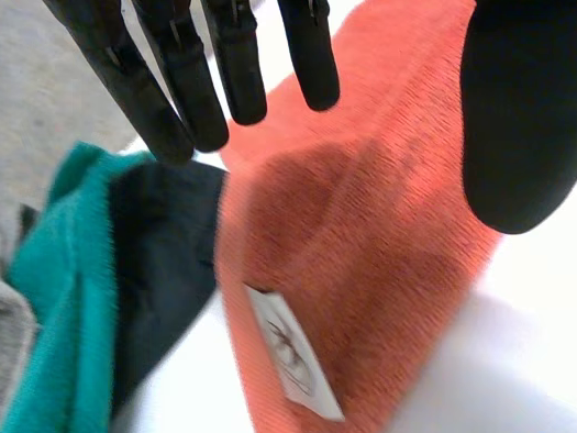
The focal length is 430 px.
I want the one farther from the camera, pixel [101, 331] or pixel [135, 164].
pixel [135, 164]
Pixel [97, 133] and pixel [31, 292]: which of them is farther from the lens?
pixel [97, 133]
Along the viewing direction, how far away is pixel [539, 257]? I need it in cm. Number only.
15
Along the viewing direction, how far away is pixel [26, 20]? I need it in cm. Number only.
50
